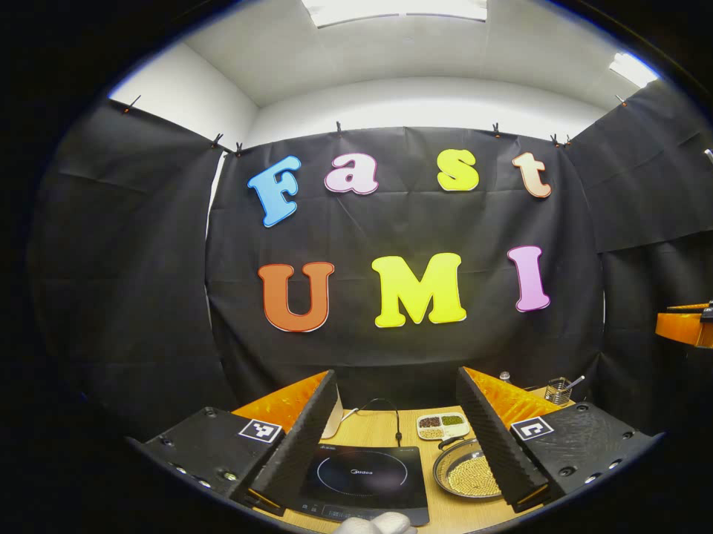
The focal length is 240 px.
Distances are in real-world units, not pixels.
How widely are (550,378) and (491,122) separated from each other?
1423 mm

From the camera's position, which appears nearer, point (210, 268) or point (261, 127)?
point (210, 268)

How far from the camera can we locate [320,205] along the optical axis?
906 millimetres

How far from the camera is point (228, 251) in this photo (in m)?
0.934

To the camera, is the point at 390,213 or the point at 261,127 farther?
the point at 261,127

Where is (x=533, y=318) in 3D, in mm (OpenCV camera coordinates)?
(685, 234, 723)

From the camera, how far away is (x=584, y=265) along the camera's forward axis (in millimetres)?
664

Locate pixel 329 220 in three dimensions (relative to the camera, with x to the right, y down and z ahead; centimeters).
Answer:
(-10.8, -20.1, 89.5)

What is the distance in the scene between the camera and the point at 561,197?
704 millimetres

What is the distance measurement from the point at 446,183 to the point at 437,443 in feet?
3.370

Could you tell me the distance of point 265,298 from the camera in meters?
0.886

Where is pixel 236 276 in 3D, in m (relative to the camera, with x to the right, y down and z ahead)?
(-0.510, 0.041, 0.914)

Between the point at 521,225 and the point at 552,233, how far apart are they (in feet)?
0.485

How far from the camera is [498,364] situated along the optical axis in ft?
2.419

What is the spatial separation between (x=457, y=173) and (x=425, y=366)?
86.7 centimetres

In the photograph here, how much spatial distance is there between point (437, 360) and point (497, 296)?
35.9 centimetres

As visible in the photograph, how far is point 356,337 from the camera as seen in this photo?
0.826 metres

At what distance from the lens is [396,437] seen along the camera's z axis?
51.8 centimetres

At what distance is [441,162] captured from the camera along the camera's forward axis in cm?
84.4

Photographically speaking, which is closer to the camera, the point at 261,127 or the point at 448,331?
the point at 448,331

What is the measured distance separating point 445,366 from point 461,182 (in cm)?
81.9
